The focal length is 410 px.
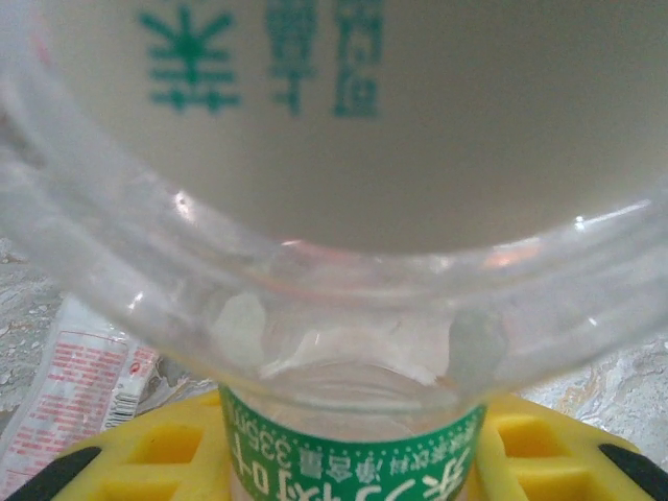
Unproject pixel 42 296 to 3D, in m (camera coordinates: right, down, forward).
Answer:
(-0.194, 0.030, 0.265)

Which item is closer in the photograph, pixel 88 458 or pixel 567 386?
pixel 88 458

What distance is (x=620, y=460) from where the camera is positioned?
0.058 metres

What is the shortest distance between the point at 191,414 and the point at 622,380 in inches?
12.46

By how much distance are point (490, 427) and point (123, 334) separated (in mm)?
250

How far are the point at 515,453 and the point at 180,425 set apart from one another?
59 mm

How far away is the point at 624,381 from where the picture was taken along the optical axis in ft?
0.937

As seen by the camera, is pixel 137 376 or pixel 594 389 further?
pixel 594 389

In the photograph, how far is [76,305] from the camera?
0.869 ft

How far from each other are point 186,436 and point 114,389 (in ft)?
0.690

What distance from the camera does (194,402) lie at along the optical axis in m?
0.079

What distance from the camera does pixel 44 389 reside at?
0.239 m

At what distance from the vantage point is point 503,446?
68 mm

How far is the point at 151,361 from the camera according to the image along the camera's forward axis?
253 mm

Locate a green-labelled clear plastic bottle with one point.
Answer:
(344, 262)

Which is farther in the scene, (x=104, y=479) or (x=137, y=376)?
(x=137, y=376)

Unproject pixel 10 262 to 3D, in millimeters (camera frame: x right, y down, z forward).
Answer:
(-221, 8, 273)

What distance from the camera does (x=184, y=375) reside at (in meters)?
0.252
